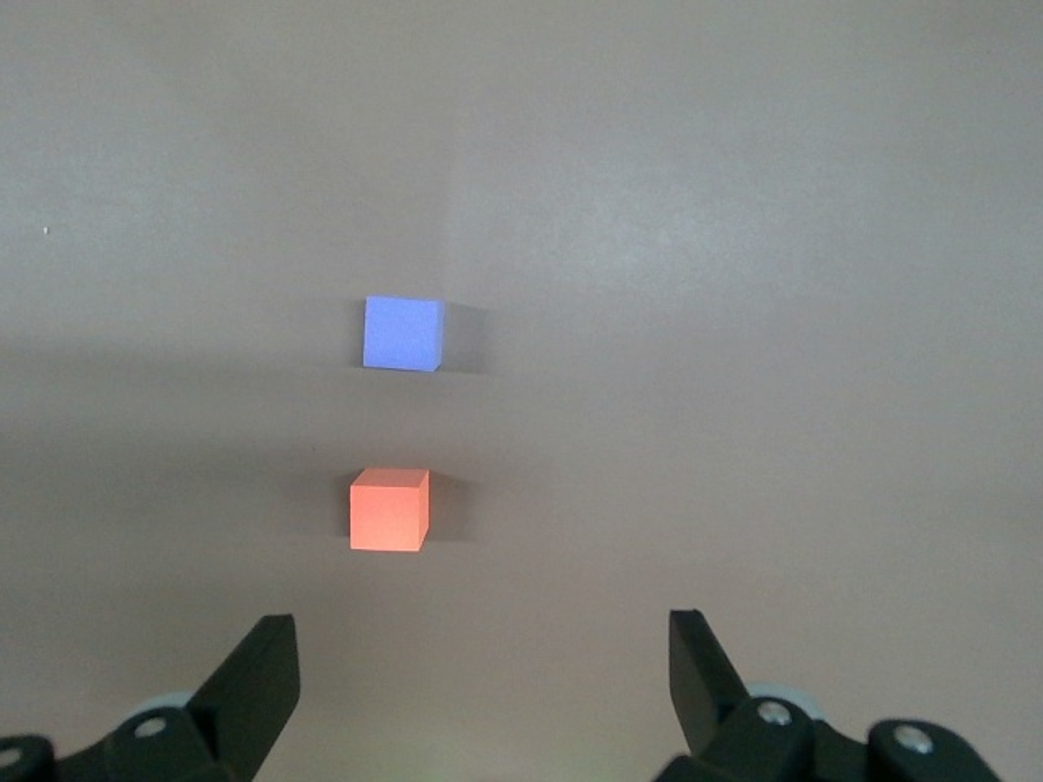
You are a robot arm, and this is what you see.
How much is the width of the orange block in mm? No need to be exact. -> 69
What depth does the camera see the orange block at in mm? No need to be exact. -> 561
